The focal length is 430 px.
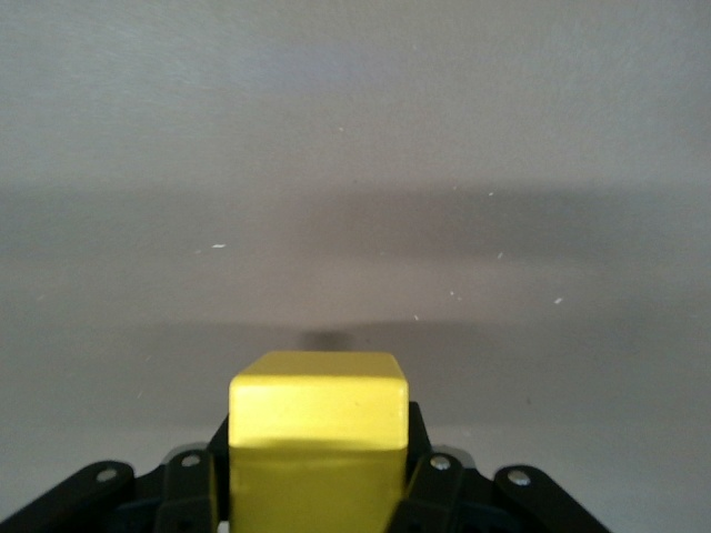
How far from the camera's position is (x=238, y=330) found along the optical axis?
0.626 feet

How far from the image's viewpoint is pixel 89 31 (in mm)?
156

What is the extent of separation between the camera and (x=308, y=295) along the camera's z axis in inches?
7.33

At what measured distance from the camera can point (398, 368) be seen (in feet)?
0.462

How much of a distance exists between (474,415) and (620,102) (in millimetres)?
147

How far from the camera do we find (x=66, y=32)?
0.156 meters

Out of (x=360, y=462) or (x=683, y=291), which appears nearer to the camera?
(x=360, y=462)

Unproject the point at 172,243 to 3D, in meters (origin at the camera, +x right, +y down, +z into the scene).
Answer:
(-0.078, -0.010, 0.179)

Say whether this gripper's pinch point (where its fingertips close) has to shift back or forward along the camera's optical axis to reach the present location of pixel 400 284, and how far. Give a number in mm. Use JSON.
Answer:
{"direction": "forward", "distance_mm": 21}

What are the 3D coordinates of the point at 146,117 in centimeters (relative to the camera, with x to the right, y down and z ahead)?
(-8.2, -5.8, 16.5)

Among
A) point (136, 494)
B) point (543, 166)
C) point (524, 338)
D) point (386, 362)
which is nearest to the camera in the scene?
point (136, 494)

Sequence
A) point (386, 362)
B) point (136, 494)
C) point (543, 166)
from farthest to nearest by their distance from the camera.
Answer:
point (543, 166) > point (386, 362) > point (136, 494)

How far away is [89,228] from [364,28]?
13.6 cm

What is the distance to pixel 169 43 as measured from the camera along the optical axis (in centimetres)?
15.8

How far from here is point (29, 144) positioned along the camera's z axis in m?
0.168

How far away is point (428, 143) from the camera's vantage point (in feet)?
0.552

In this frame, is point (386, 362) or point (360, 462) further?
point (386, 362)

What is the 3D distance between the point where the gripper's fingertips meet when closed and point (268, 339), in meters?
0.049

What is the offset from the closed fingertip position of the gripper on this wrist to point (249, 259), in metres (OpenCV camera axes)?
(-0.035, -0.064, 0.018)

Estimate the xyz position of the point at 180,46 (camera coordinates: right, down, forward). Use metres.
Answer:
(-0.066, -0.082, 0.158)

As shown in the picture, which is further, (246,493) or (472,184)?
(472,184)

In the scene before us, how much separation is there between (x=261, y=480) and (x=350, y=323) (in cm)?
8.2

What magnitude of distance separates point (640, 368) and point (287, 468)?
0.555 feet

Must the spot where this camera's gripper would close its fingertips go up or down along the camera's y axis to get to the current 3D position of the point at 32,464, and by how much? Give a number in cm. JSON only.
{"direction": "down", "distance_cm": 3.8}

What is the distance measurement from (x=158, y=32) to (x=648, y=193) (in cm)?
20.1

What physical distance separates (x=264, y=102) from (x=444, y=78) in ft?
0.226

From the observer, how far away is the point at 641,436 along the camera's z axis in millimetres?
208
